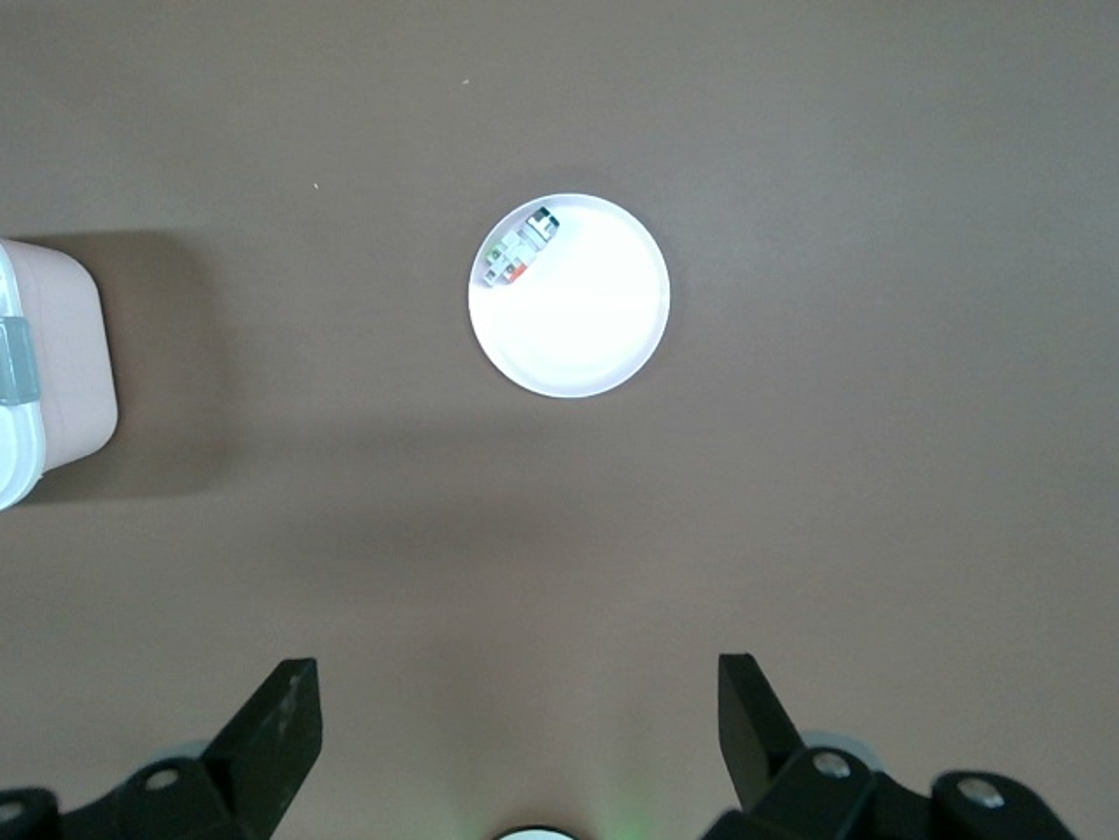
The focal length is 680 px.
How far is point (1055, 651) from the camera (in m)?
0.682
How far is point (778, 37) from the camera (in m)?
0.599
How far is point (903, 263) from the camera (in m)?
0.627
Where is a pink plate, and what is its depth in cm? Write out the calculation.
Pixel: (595, 342)
Opposite edges: (467, 296), (670, 296)
Apparent span = 670 - 467 = 203 px
Real span: about 18.7 cm
Distance from the camera = focal length * real span / apparent span = 680 * 18.7 / 203 = 62.6 cm
